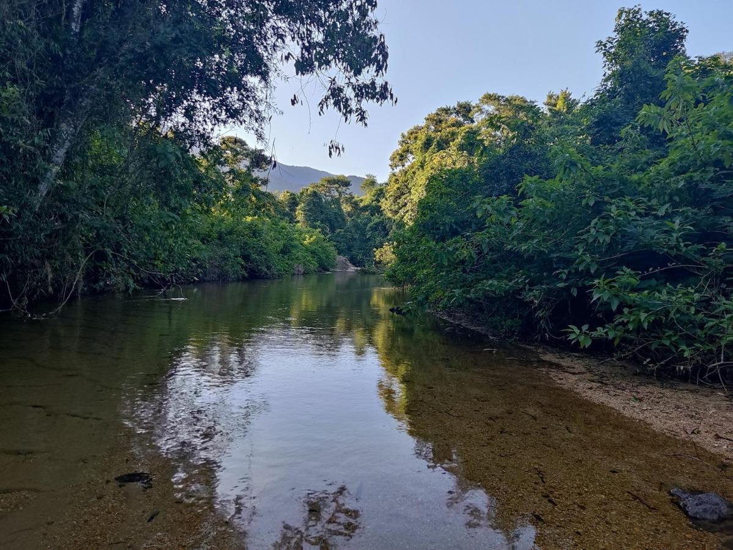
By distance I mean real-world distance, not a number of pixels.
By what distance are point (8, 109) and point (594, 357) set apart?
9.62 meters

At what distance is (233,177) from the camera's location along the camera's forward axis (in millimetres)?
8188

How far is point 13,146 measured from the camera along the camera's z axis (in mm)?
5809

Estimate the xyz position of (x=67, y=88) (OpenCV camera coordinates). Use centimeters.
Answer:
(-454, -282, 662)

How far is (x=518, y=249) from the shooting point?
838 cm

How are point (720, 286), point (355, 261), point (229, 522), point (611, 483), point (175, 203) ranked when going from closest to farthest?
point (229, 522) < point (611, 483) < point (720, 286) < point (175, 203) < point (355, 261)

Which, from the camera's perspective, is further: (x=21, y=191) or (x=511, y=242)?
(x=511, y=242)

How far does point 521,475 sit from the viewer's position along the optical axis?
11.7 feet

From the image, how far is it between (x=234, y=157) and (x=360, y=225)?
53.8 meters

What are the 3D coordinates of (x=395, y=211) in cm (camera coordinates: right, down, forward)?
(257, -559, 3859)

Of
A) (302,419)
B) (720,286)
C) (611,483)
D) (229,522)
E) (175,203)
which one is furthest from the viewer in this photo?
(175,203)

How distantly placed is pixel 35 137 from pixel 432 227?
9406 mm

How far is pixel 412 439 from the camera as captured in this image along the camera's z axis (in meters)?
4.31

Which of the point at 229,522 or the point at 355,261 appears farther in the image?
the point at 355,261

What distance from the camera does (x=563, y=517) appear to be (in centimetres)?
296

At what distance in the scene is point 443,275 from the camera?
1047cm

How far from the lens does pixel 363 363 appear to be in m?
7.65

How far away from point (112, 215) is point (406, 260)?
30.3 feet

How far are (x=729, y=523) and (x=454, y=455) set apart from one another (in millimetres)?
1918

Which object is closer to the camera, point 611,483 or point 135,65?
point 611,483

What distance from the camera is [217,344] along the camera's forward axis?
857 cm

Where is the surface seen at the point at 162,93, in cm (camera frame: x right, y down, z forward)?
(-344, -306, 736)

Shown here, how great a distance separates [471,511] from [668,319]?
4.40 meters
